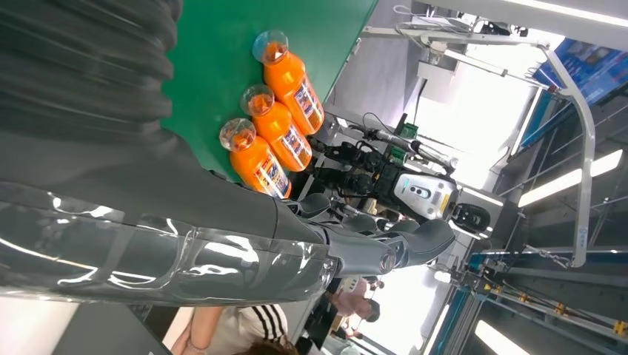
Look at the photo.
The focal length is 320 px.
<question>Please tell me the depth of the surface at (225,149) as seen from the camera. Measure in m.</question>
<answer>The depth is 0.623 m.</answer>
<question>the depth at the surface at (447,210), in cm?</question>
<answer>180.5 cm.</answer>
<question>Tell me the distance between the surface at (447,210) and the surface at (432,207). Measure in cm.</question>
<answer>Somewhere around 10.4 cm.</answer>
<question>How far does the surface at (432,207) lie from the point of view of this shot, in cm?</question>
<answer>Estimated at 177.3 cm.</answer>
